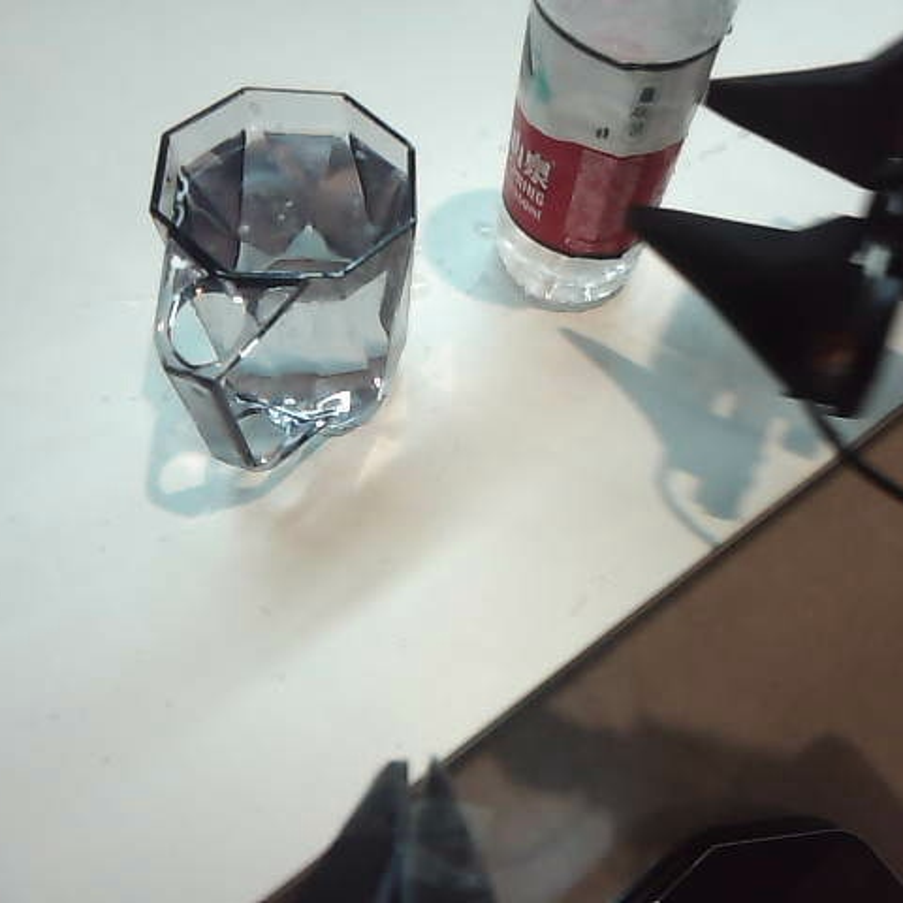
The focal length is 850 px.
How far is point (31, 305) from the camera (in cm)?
34.6
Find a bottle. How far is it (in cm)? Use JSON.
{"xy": [617, 70], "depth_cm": 27.5}
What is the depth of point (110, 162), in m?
0.386
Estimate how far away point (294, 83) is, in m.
0.422
